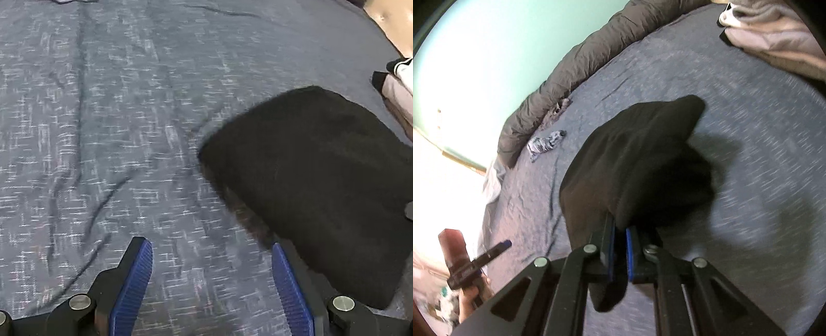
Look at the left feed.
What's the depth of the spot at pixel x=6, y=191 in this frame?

8 in

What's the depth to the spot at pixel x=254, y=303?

10 in

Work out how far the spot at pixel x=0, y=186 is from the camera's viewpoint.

8 in

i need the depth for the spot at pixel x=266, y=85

17 in

